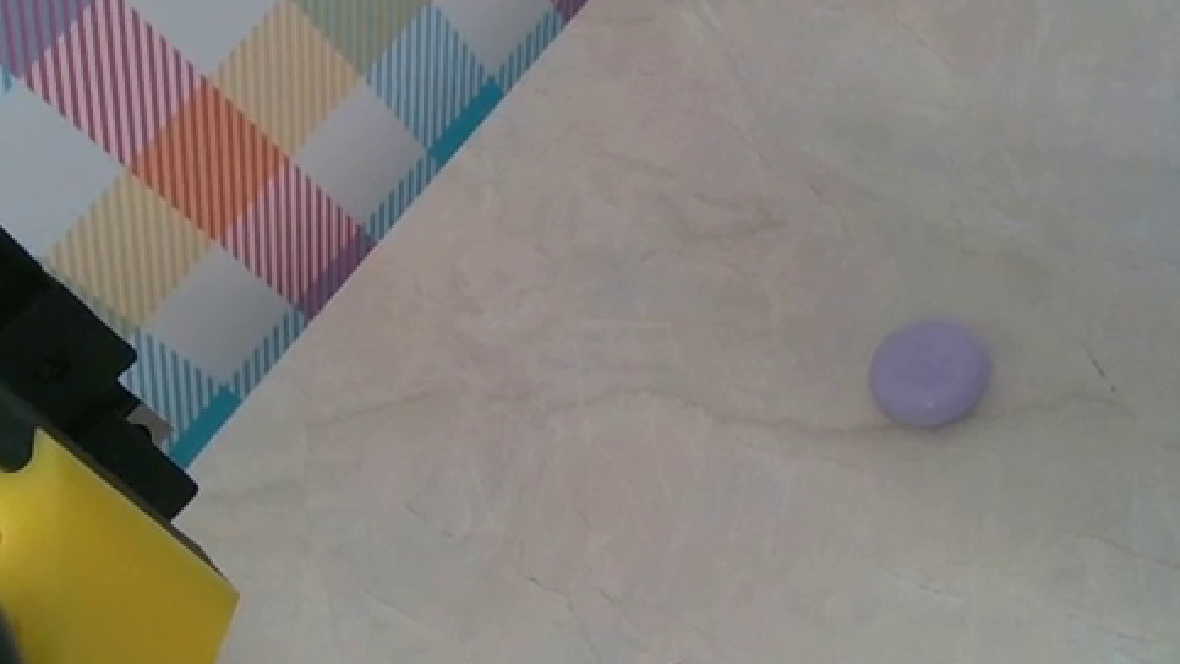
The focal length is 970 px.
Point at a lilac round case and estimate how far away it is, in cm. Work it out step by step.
Pixel: (931, 373)
Opposite edges: (870, 373), (990, 373)
Span in pixels = 990 - 870 = 120 px
Physical span: about 4.9 cm
Distance from the camera = focal length * physical span / span in pixels = 970 * 4.9 / 120 = 39.6 cm
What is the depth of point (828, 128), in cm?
55.8
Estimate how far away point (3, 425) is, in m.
0.106
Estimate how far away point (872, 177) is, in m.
0.519
